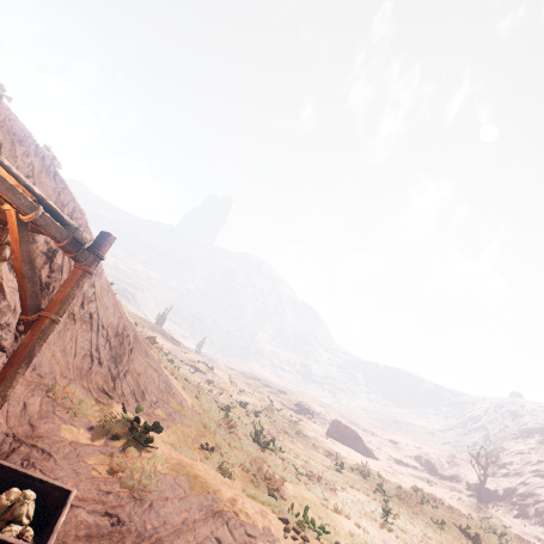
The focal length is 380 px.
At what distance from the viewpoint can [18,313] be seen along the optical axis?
27.3ft

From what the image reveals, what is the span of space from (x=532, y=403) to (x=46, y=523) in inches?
3686

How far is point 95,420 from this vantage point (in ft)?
28.1

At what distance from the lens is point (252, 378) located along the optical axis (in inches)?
2765

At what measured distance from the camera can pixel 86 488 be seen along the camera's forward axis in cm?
687

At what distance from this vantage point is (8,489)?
575 centimetres

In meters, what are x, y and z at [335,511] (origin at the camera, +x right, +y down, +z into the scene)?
(2.09, 7.43, 12.55)

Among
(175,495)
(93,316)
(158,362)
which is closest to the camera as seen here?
(175,495)

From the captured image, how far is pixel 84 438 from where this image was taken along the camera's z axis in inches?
311

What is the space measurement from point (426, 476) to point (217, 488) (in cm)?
5664

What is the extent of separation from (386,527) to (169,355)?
3125cm

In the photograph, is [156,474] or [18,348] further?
[156,474]

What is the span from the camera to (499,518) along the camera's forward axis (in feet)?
127

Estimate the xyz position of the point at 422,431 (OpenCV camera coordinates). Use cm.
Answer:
(3074, 3161, 7705)

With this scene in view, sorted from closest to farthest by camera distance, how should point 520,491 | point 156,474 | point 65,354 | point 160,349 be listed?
point 156,474, point 65,354, point 160,349, point 520,491

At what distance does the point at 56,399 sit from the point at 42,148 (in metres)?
6.93

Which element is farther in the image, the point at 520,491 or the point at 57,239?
the point at 520,491

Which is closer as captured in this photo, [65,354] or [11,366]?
[11,366]

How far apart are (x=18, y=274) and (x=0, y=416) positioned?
2.87 metres

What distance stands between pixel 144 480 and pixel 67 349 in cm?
380

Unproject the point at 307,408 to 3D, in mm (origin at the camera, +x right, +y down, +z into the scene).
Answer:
(5670, 19588, 57443)

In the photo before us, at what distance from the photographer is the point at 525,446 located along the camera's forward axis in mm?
58592

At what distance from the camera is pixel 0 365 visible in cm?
773
